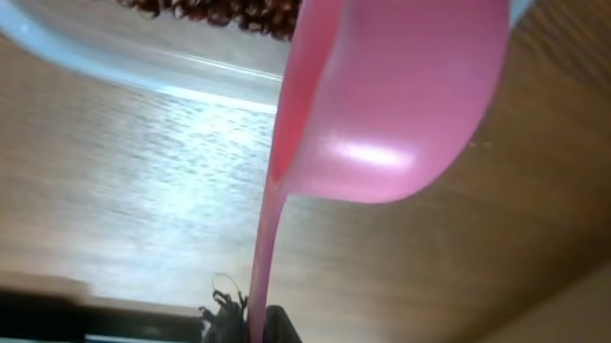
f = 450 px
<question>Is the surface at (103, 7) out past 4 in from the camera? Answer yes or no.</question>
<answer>Yes</answer>
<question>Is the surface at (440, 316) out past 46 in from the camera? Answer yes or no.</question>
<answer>No</answer>
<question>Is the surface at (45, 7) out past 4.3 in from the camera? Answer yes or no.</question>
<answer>Yes</answer>
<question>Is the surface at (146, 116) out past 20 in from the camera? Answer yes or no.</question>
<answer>No</answer>
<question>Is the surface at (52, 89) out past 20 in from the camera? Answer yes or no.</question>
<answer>No</answer>
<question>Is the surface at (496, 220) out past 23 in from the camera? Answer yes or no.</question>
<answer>No</answer>
